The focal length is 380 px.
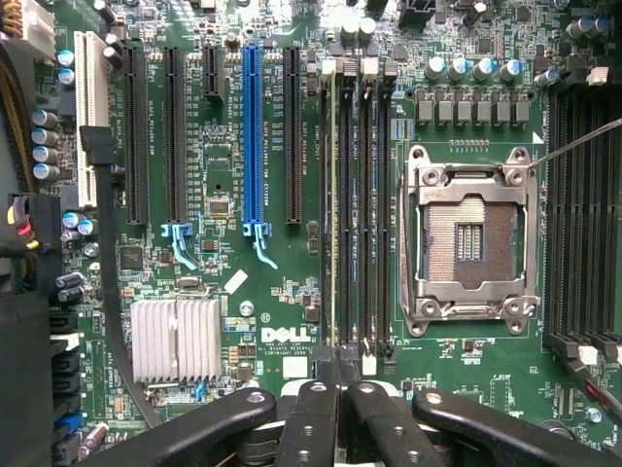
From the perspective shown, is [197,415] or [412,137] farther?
[412,137]

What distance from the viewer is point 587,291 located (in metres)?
0.208

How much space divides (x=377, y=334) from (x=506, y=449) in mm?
123

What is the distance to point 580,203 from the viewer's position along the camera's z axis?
0.674 ft

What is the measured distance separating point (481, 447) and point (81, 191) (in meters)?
0.196

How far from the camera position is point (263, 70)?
20.2 centimetres

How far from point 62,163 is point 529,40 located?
25.9cm

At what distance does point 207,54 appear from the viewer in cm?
19.2

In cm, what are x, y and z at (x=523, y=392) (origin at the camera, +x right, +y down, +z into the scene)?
(12.1, 8.7, 21.4)

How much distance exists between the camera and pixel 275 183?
205 mm

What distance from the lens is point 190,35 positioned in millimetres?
201

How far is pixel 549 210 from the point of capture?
0.685ft

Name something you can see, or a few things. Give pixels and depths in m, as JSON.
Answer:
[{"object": "processor socket", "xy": [471, 238], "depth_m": 0.208}]

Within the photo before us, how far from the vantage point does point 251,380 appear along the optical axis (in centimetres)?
20.9

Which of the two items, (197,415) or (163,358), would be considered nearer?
(197,415)

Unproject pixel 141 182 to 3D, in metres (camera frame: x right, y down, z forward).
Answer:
(-0.088, -0.029, 0.199)

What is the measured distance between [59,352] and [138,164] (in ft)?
0.342

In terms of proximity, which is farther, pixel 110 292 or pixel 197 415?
pixel 110 292
